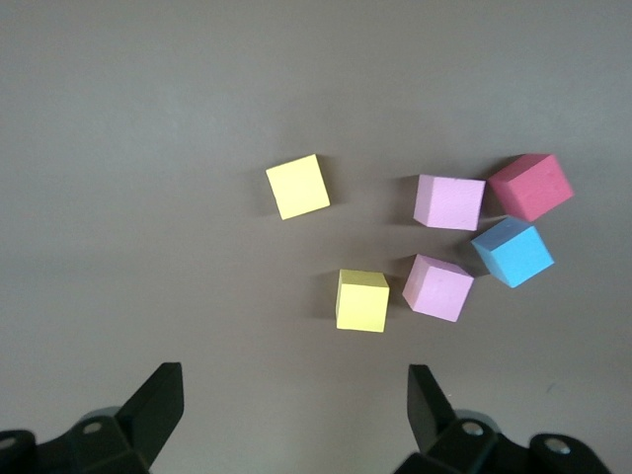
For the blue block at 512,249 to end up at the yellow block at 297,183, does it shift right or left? Left
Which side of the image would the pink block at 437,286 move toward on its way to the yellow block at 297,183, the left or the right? Left
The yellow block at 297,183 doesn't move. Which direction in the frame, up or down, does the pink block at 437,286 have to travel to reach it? Up
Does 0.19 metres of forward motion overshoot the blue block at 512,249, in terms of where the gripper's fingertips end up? No
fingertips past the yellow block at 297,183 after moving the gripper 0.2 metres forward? No
